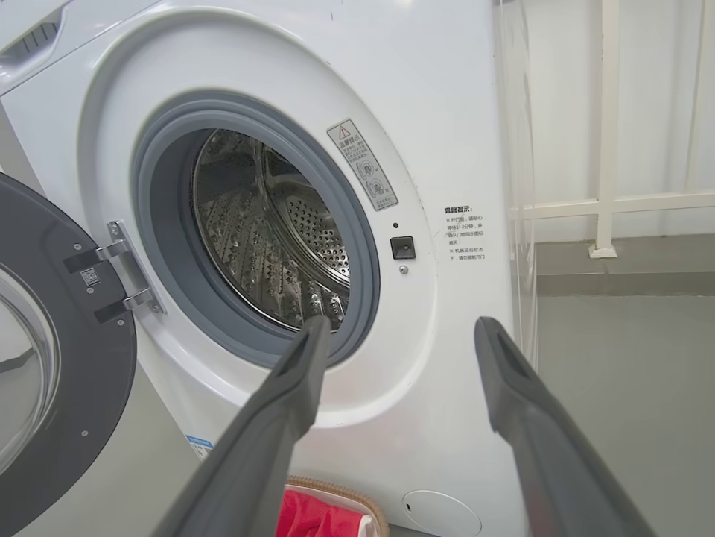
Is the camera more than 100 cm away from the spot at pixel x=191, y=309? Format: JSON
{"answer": false}

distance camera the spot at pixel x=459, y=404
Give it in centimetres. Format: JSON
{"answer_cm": 34.7}

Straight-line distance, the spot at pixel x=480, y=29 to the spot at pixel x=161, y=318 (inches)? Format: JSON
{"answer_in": 20.3}

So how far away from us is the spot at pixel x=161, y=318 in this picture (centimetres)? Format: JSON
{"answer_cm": 53.1}

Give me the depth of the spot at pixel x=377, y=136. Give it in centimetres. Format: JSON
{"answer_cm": 29.0}

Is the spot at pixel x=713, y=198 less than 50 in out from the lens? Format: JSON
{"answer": true}

